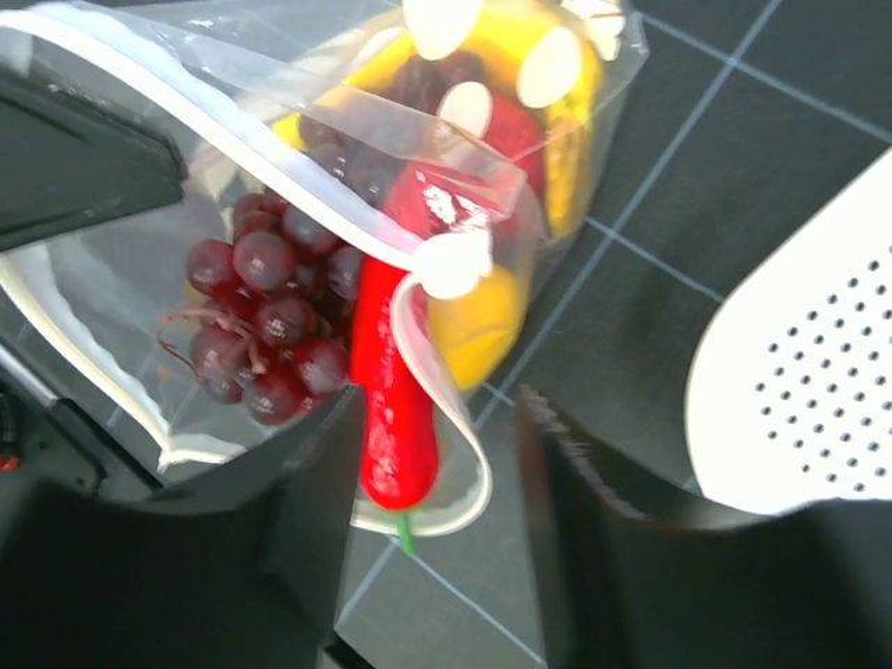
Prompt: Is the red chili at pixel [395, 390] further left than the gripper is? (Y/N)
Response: Y

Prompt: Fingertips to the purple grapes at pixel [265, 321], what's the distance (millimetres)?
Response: Around 72 mm

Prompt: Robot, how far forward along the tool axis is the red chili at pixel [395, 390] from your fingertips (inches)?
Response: Around 0.9 in

